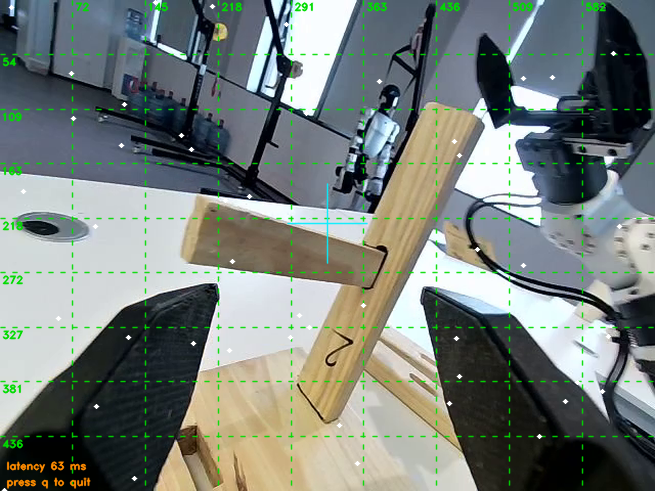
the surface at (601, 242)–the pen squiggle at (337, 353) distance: 0.270 metres.
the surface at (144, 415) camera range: 0.060 metres.
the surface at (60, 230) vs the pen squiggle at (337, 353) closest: The pen squiggle at (337, 353).
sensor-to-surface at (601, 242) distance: 0.286 metres.
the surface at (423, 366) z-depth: 0.325 metres.
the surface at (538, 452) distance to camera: 0.065 metres.
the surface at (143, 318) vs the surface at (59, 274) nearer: The surface at (143, 318).
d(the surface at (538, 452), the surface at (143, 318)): 0.086 metres.
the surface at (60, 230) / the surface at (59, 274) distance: 0.076 metres.
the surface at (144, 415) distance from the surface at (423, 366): 0.307 metres.
